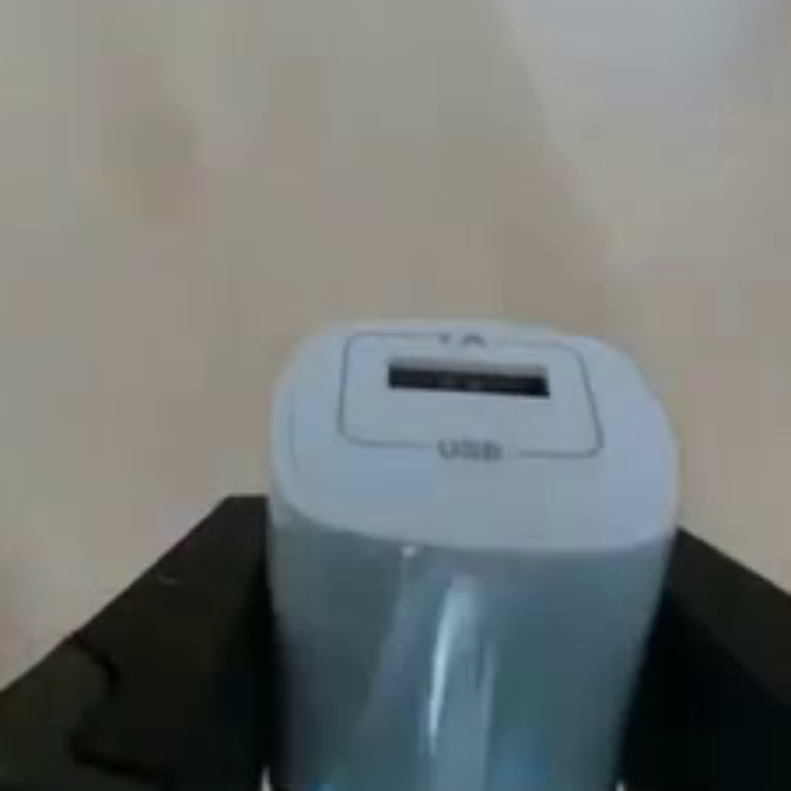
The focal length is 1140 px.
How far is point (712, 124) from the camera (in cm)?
15.1
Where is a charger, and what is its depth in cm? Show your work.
Location: (470, 579)
Edge pixels: (274, 596), (659, 596)
Apparent size = 659 - 274 = 385 px
Physical size ~ 2.7 cm
Distance = focal length * physical size / apparent size = 1140 * 2.7 / 385 = 8.0 cm
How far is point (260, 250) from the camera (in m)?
0.157
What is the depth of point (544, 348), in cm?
9.3
